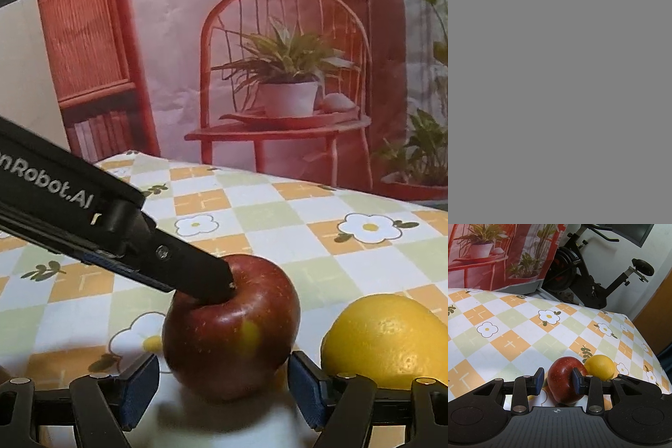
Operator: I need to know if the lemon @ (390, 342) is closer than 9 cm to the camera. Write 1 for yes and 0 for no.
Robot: 0
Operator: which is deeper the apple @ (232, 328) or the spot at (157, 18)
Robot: The spot at (157, 18).
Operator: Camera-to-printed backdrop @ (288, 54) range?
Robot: 75 cm.
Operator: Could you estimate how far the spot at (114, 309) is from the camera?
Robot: 23 cm.
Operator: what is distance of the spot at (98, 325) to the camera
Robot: 22 cm.
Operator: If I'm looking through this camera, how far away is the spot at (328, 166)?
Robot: 88 cm.
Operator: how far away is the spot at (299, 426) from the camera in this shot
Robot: 14 cm.
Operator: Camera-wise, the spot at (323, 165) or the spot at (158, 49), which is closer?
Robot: The spot at (158, 49).
